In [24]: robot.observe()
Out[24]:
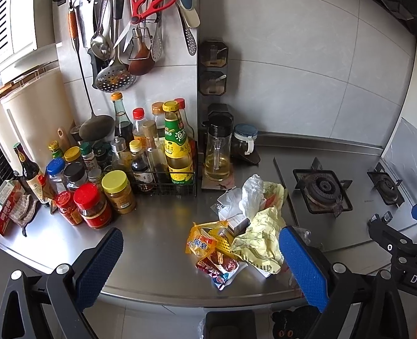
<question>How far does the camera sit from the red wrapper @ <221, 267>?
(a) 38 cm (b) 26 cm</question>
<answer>(a) 38 cm</answer>
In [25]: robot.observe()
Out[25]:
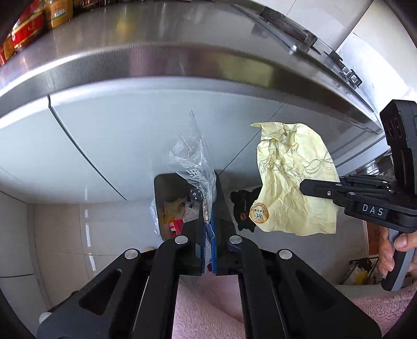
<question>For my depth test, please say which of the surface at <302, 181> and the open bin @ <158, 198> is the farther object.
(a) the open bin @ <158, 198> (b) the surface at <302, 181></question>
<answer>(a) the open bin @ <158, 198></answer>
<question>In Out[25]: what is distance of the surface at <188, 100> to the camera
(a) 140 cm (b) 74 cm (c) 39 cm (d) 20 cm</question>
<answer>(d) 20 cm</answer>
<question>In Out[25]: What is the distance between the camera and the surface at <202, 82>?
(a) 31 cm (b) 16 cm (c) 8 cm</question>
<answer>(b) 16 cm</answer>
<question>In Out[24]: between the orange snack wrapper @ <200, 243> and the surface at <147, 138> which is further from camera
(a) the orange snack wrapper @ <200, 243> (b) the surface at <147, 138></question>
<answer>(b) the surface at <147, 138></answer>
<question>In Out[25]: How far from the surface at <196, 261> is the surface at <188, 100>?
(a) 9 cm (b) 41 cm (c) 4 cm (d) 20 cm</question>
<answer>(d) 20 cm</answer>
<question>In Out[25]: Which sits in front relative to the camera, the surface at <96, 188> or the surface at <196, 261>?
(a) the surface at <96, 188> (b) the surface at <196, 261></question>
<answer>(b) the surface at <196, 261></answer>
